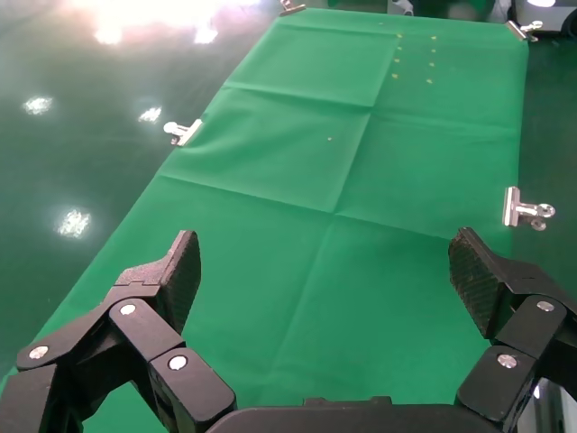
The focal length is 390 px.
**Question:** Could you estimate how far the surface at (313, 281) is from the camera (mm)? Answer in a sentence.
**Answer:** The surface at (313, 281) lies at roughly 560 millimeters from the camera.

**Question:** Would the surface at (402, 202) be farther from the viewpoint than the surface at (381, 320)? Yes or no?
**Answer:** Yes

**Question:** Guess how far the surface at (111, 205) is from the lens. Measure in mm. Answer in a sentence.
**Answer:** The image puts the surface at (111, 205) at a depth of 694 millimeters.

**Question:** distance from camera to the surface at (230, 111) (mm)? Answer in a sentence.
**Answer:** In camera coordinates, the surface at (230, 111) has a depth of 791 millimeters.

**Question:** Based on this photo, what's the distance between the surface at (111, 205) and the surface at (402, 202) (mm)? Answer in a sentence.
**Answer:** The distance of the surface at (111, 205) from the surface at (402, 202) is about 499 millimeters.

